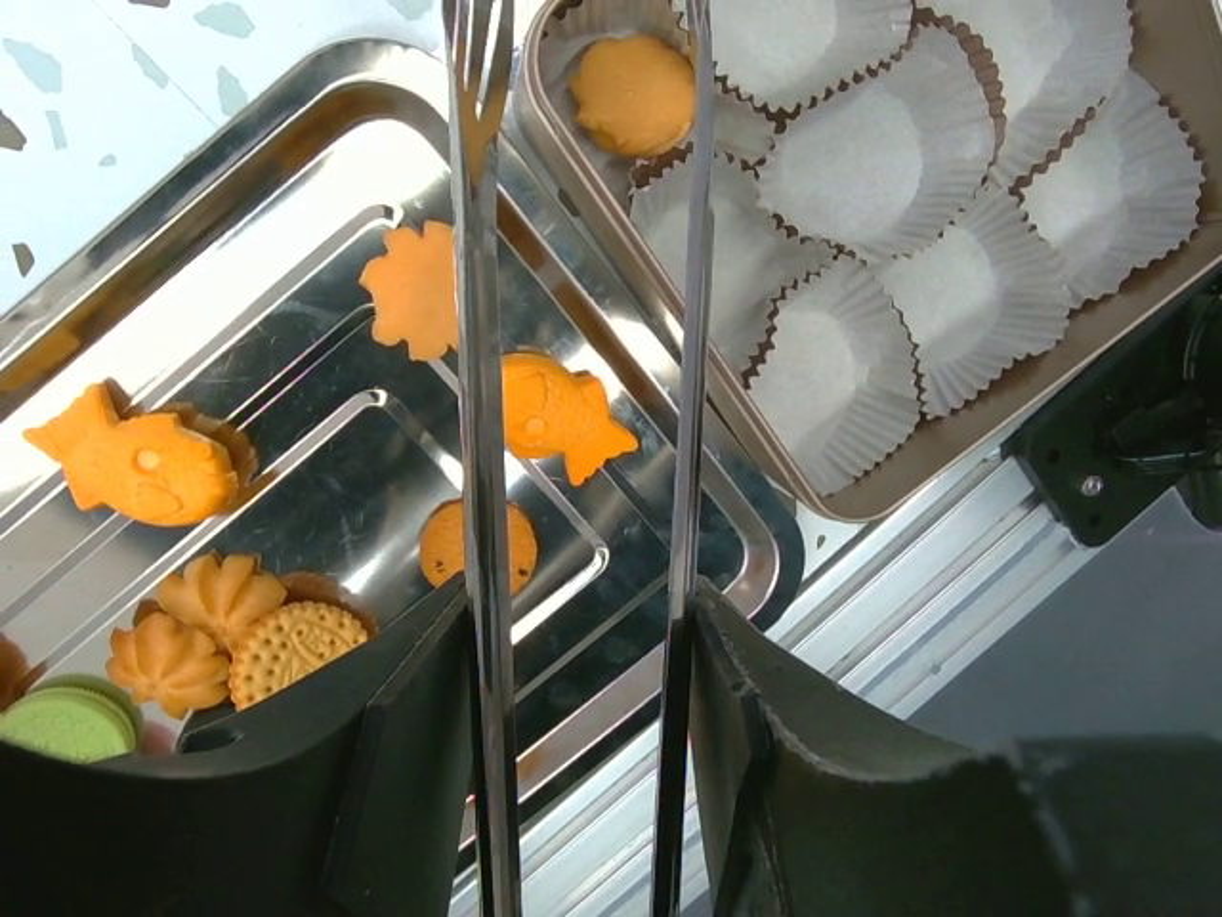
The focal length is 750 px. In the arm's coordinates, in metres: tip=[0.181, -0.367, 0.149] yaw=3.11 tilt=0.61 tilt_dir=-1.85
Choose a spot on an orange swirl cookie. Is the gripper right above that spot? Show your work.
Orange swirl cookie: at (634, 85)
Going straight down, the gripper lands at: (536, 448)
Error right in the picture ~ 0.030 m
Error up in the picture ~ 0.117 m
Picture right, in the arm's axes = (cos(yaw), sin(yaw)) = (cos(3.11), sin(3.11)) = (-1.000, 0.032)
Picture up, in the arm's axes = (-sin(yaw), cos(yaw)) = (-0.032, -1.000)
Move = error right * picture right + error up * picture up = 0.030 * (-1.000, 0.032) + 0.117 * (-0.032, -1.000) = (-0.034, -0.116) m
Target = tip + move = (0.181, -0.367) + (-0.034, -0.116) = (0.147, -0.483) m
Length of the move = sqrt((-0.034)**2 + (-0.116)**2) = 0.121 m
Lined up (within 0.02 m)? 0.121 >= 0.02, so no
